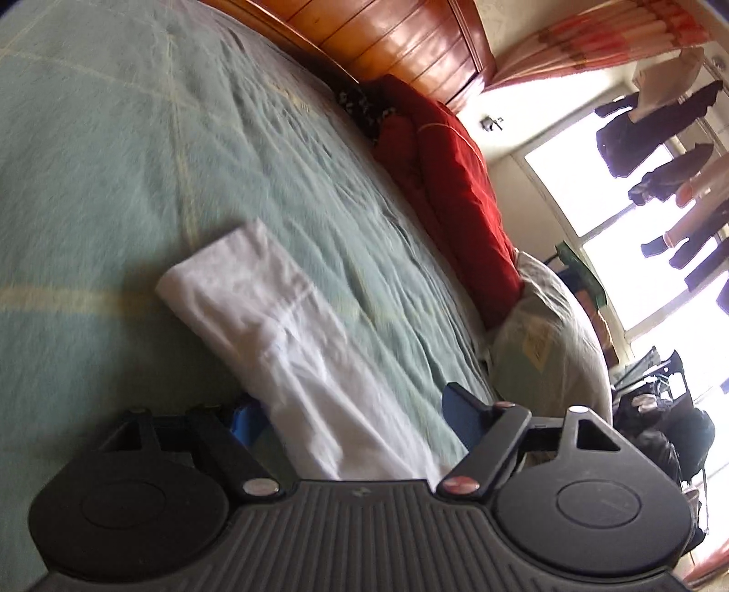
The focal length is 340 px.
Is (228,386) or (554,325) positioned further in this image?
(554,325)

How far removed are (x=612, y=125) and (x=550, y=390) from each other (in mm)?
1811

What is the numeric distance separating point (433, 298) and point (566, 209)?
7.424 feet

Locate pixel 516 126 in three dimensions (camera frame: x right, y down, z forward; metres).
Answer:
(1.025, -1.186, 1.842)

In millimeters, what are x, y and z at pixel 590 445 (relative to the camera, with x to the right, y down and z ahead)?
(67, 40, 77)

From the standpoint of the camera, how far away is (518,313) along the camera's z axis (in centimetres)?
58.9

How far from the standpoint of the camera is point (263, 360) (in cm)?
11.4

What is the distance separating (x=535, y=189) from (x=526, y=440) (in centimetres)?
253.4

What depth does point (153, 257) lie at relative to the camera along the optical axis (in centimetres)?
11.8

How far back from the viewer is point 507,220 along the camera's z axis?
221.5cm

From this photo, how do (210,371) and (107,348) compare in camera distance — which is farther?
(210,371)

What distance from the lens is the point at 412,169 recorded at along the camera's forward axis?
687mm

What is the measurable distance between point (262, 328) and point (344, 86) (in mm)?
912

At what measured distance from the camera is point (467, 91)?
3.675ft

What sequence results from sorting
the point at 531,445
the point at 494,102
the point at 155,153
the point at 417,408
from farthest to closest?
1. the point at 494,102
2. the point at 417,408
3. the point at 155,153
4. the point at 531,445

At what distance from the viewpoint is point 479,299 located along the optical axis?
652 mm

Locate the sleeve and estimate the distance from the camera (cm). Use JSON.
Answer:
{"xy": [274, 328], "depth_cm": 13.5}

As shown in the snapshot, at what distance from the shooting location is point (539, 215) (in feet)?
6.95
